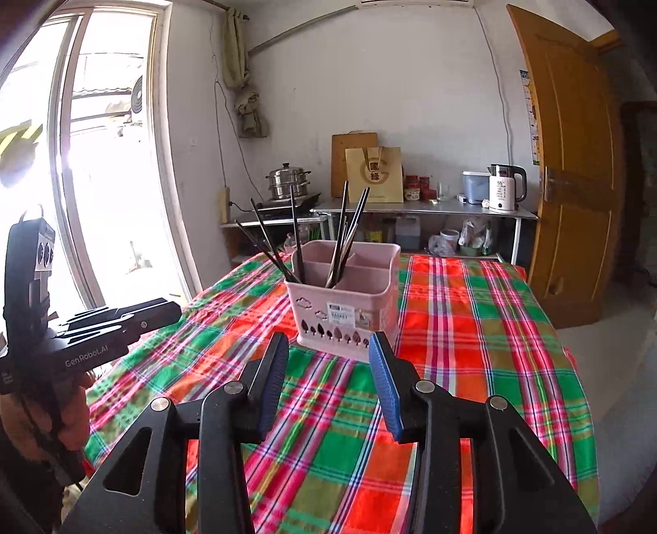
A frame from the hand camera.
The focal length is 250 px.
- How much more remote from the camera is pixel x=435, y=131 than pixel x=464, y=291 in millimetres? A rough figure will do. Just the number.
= 825
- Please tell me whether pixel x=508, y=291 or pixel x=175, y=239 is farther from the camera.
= pixel x=175, y=239
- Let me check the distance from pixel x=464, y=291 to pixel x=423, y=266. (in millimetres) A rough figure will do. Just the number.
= 140
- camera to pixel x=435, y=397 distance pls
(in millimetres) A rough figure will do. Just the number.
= 70
